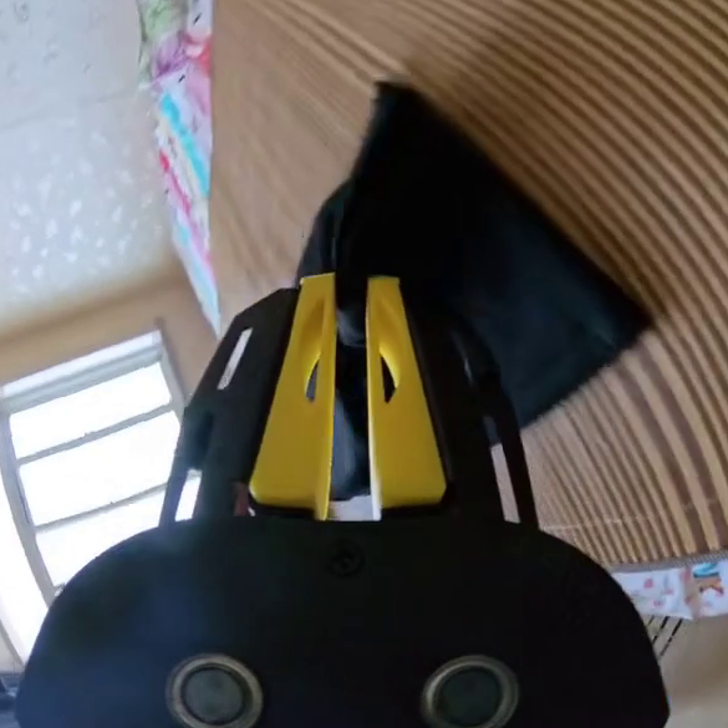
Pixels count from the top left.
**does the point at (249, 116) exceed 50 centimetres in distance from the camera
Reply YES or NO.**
NO

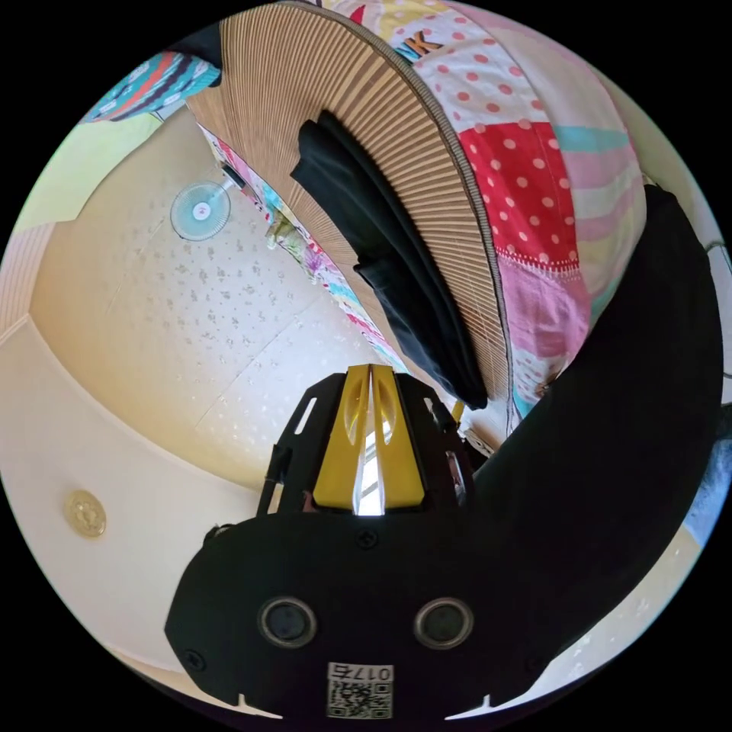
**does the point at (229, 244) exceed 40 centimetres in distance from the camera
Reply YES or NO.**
YES

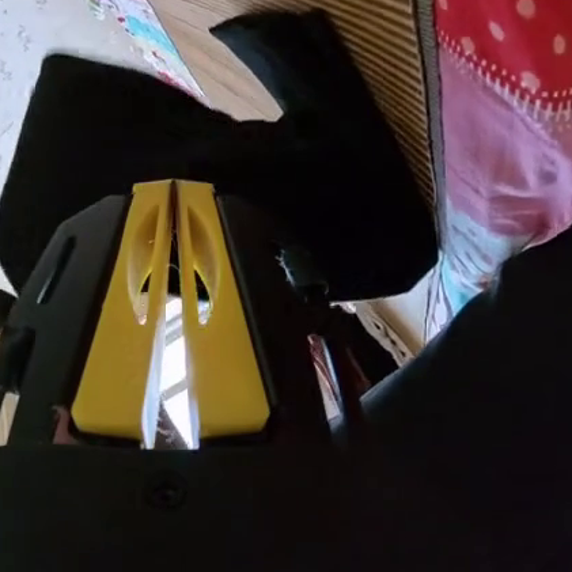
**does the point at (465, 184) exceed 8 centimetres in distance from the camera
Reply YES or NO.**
YES

